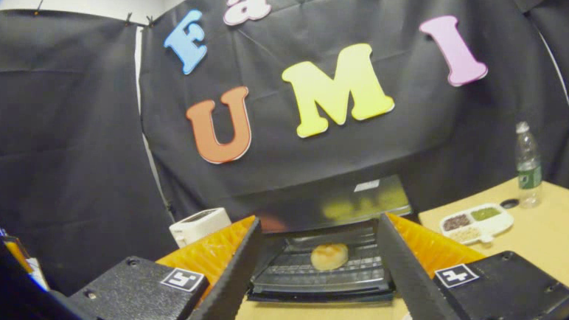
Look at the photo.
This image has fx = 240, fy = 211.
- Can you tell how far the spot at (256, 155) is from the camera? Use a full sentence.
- From the lens, the spot at (256, 155) is about 89.9 cm away.
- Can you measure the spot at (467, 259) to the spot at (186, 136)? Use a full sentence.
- Between the spot at (467, 259) and the spot at (186, 136), the distance is 111.6 cm.
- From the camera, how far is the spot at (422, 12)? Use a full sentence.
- The depth of the spot at (422, 12) is 59.4 cm.
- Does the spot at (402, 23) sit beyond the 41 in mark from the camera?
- no
